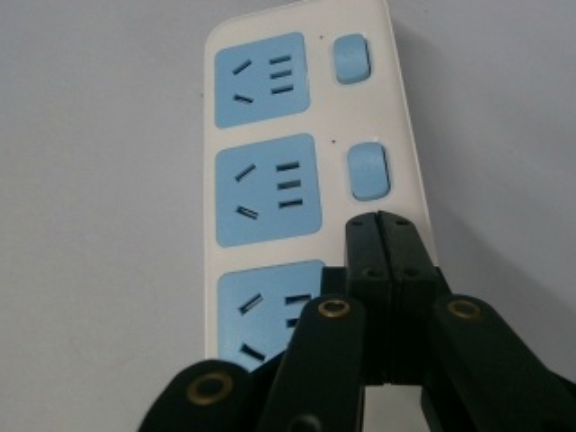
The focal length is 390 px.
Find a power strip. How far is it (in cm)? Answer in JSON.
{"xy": [312, 162], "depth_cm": 12.3}
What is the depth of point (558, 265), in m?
0.127
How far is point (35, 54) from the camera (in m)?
0.209
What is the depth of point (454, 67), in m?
0.156
